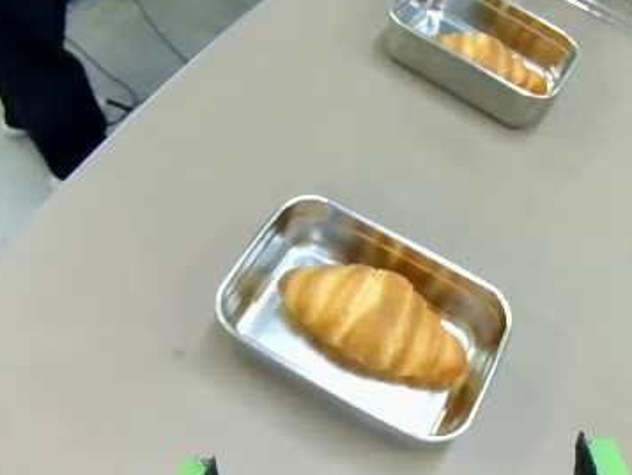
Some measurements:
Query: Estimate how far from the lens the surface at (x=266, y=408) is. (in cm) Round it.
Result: ~43 cm.
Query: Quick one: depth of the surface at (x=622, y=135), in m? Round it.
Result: ~0.63 m.
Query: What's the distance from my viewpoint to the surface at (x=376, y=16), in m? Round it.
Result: ~0.68 m.
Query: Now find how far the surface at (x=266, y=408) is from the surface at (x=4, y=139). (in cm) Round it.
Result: ~145 cm.
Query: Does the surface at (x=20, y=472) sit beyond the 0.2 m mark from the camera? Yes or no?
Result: Yes.
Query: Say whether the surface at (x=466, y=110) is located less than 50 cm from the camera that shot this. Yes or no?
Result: No.
